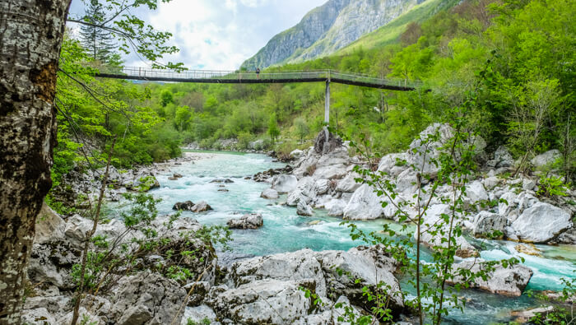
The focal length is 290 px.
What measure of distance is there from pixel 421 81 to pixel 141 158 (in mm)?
23924

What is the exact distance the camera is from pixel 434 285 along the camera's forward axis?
20.9 feet

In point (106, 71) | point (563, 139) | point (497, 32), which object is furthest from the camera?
point (106, 71)

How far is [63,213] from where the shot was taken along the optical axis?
8.20 meters

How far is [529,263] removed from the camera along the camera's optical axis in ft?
24.8

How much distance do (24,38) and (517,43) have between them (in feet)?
69.4

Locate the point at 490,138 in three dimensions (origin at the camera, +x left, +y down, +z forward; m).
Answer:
(-11.64, -1.38, 16.56)

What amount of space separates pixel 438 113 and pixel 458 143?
52.8ft

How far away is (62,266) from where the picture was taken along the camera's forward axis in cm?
446

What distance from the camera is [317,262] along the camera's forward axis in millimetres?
5504

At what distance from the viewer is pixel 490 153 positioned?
1662 centimetres

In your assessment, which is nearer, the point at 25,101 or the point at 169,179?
the point at 25,101

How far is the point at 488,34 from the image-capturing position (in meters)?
20.0

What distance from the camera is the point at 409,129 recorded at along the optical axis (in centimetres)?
1966

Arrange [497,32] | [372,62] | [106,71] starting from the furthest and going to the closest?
1. [372,62]
2. [106,71]
3. [497,32]

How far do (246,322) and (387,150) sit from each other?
65.1 ft

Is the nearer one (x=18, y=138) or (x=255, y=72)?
(x=18, y=138)

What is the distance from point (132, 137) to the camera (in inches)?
279

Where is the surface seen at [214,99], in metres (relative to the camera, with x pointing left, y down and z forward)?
(19.78, -17.02, 77.19)

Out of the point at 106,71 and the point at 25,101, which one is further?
the point at 106,71

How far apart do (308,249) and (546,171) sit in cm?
1180

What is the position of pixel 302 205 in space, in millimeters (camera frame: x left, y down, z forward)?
(-629, 1869, 12555)

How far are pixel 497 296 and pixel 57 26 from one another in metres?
7.83
